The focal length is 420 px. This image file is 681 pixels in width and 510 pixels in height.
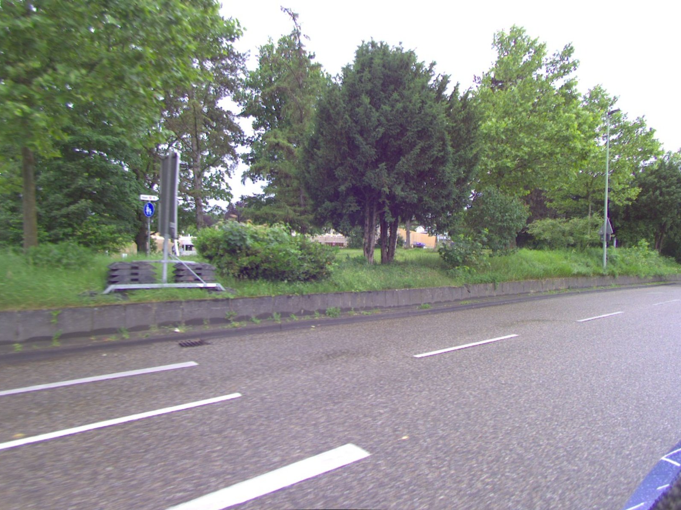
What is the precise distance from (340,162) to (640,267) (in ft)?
66.2

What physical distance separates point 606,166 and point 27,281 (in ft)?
91.2

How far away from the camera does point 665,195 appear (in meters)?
31.1

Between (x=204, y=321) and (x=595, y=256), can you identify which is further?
(x=595, y=256)

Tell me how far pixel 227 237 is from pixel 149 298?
236 cm

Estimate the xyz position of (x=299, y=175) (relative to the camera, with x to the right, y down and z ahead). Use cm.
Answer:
(-138, -258, 1427)

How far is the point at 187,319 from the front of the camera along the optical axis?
812cm

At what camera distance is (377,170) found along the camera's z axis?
39.5 ft

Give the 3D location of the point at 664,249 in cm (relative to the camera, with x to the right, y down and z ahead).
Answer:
(2575, -45, 3390)

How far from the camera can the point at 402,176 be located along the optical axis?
1439cm

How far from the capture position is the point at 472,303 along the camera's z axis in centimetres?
1331

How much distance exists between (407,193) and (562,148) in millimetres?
7826

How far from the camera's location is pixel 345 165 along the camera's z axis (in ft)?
42.6

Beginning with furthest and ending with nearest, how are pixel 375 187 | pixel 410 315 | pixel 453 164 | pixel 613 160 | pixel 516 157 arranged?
1. pixel 613 160
2. pixel 516 157
3. pixel 453 164
4. pixel 375 187
5. pixel 410 315

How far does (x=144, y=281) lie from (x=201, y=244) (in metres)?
2.96

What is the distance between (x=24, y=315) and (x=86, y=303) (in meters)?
0.87

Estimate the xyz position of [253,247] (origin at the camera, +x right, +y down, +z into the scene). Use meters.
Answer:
(-1.99, -0.18, 9.71)

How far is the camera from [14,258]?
8.20m

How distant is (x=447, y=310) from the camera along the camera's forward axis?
1231 centimetres

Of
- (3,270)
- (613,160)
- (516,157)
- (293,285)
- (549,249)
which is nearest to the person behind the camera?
(3,270)

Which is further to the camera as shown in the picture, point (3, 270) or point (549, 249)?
point (549, 249)

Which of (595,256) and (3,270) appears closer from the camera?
(3,270)

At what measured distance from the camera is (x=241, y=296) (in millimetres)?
8912
